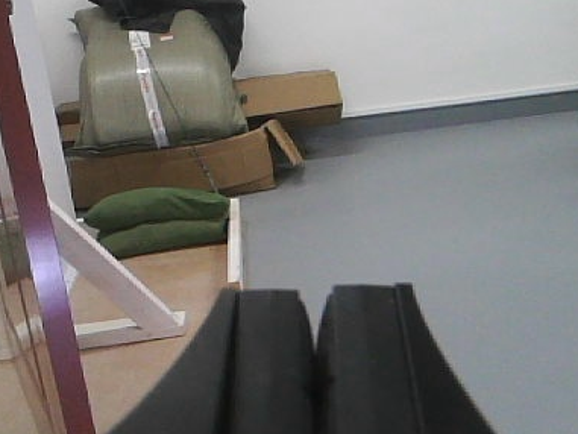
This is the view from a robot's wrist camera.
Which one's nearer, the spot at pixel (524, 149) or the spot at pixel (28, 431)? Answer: spot at pixel (28, 431)
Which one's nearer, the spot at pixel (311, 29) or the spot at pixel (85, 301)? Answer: spot at pixel (85, 301)
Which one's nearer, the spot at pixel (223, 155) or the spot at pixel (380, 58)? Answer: spot at pixel (223, 155)
